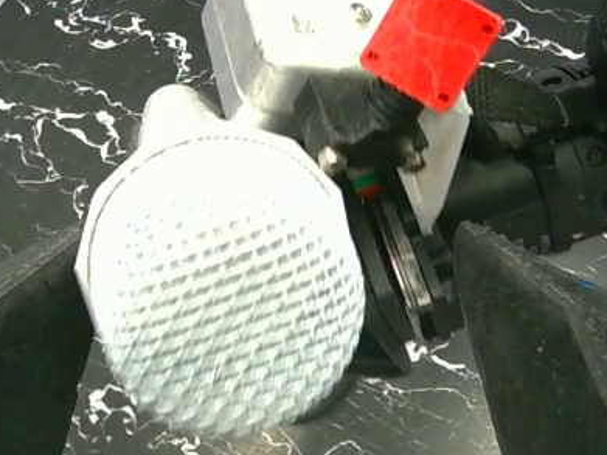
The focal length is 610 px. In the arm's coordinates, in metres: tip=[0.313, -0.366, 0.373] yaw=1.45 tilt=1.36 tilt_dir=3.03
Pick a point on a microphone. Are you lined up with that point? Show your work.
Microphone: pixel (222, 274)
Spot straight below the gripper: (312, 401)
Offset right in the image ≈ -0.004 m
Offset up in the image ≈ -0.027 m, after correcting for the viewing angle (in raw pixels, the point is above the landing spot)
Image right, in the arm's axes = (cos(yaw), sin(yaw)) = (cos(1.45), sin(1.45)) = (0.121, 0.993)
Image up, in the arm's axes = (-sin(yaw), cos(yaw)) = (-0.993, 0.121)
Move = offset right * image right + offset up * image up = -0.004 * (0.121, 0.993) + (-0.027) * (-0.993, 0.121) = (0.026, -0.007) m
Goal = tip + move = (0.313, -0.366) + (0.026, -0.007) = (0.339, -0.373) m
Length of the move = sqrt(0.026^2 + (-0.007)^2) = 0.027 m
Lined up (within 0.02 m)? 0.027 >= 0.02, so no
